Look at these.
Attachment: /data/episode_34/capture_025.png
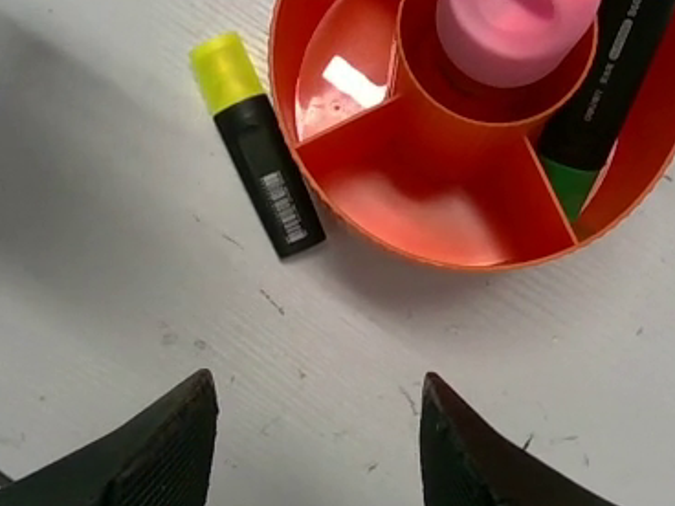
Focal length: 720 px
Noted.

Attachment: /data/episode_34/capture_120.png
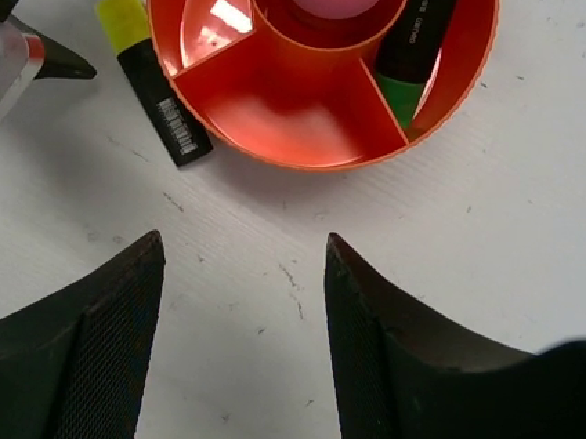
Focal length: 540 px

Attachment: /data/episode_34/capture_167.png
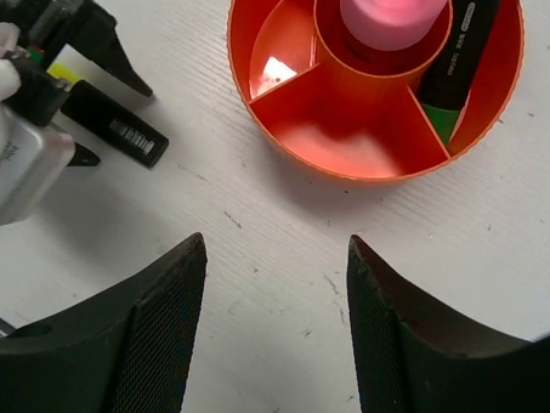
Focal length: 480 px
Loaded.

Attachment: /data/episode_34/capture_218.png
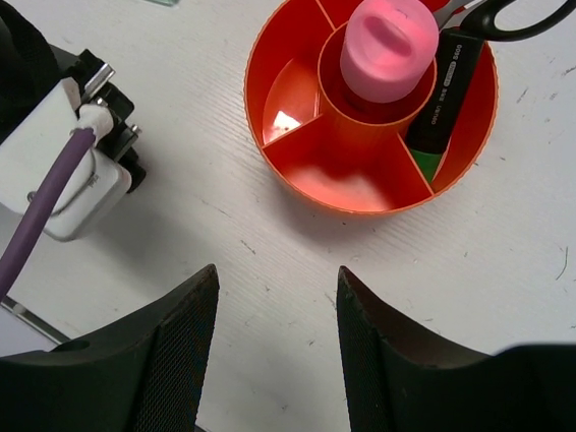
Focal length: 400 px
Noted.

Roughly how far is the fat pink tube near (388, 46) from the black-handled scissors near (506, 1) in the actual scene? ~94 millimeters
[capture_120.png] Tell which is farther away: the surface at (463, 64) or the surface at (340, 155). the surface at (340, 155)
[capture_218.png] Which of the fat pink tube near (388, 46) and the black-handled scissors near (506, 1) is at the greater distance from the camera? the black-handled scissors
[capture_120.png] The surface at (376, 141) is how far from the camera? ~262 millimeters
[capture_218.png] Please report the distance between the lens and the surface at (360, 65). ~181 millimeters
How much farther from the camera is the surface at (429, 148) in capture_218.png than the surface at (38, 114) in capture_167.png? 93 millimeters
